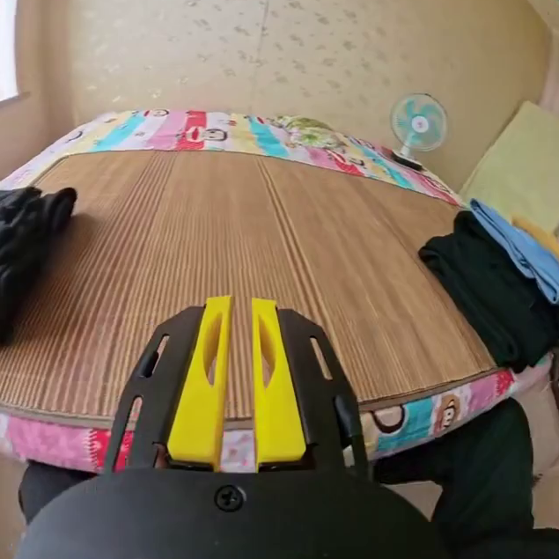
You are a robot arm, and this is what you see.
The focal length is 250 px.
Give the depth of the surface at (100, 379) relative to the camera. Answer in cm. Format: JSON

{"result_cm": 20.8}

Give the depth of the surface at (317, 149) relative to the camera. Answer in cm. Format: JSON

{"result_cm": 103.3}

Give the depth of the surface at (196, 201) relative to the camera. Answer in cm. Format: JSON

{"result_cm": 49.7}

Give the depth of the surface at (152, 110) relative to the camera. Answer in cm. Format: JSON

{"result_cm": 113.6}

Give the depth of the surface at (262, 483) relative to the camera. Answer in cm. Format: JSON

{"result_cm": 4.5}

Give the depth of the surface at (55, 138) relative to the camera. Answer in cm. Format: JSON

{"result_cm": 105.4}

